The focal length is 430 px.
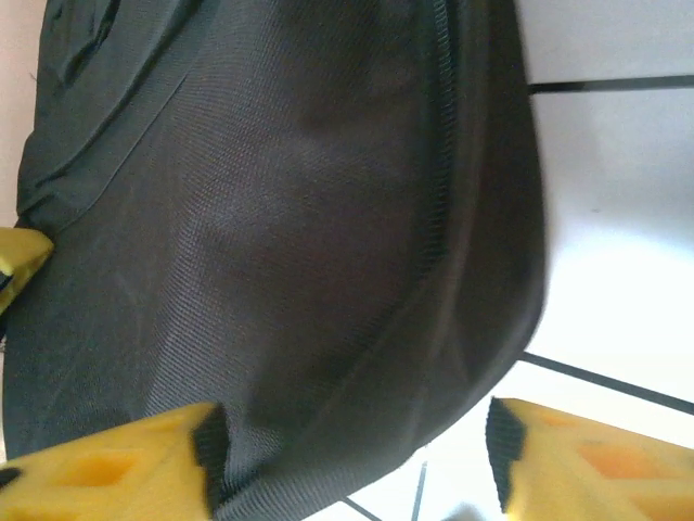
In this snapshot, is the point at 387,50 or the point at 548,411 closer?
the point at 548,411

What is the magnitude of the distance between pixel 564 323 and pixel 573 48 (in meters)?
0.098

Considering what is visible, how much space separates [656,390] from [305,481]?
0.390ft

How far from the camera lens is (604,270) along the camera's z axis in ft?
0.479

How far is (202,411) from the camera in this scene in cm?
8.3

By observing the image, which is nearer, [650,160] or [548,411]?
[548,411]

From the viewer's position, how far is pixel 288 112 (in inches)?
4.44

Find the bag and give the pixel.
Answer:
(271, 239)

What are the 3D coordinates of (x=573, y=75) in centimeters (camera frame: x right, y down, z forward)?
(8.1, -6.7, 15.1)

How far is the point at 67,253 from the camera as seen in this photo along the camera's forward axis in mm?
235

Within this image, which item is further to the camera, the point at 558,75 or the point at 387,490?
the point at 387,490

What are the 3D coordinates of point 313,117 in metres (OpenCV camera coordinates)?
(-0.008, -0.038, 0.110)

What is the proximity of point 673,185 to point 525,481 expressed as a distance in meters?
0.113

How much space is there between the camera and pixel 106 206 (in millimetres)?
219

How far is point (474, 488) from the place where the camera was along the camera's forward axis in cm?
17.6

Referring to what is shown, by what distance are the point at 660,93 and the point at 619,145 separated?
0.061 ft

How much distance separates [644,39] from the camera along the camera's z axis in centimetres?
13.8

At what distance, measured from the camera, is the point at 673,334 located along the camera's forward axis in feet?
0.442
